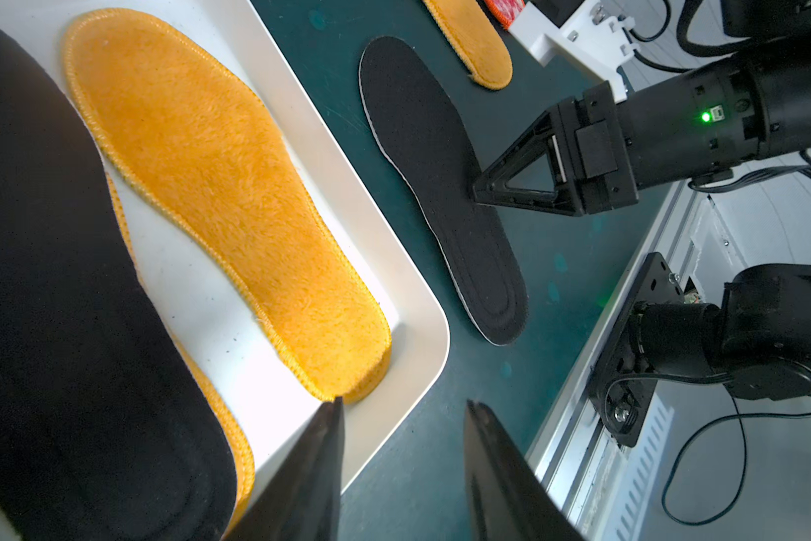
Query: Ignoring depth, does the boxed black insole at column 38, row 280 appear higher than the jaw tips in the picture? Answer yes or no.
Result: yes
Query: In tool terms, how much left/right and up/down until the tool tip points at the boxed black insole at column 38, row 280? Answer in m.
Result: left 0.143 m, then up 0.015 m
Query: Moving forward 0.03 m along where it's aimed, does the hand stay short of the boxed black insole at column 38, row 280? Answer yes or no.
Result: yes
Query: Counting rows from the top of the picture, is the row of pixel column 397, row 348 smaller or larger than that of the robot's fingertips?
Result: smaller
